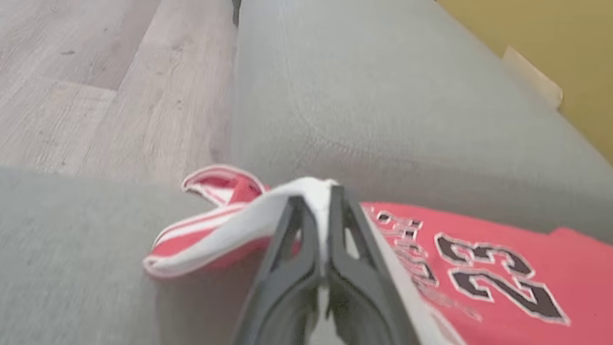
> Which is the more faraway one, pixel (540, 262) or pixel (64, 35)? Answer in a sentence.
Pixel (64, 35) is further.
> I'd like the distance from the camera to pixel (566, 341). Answer in a sentence.
That's 0.274 m.
> i need the depth for pixel (345, 24)
Tell me briefly.
Around 0.810 m.
> What distance is pixel (592, 297) from the camera at? Answer in a sentence.
It's 0.333 m away.
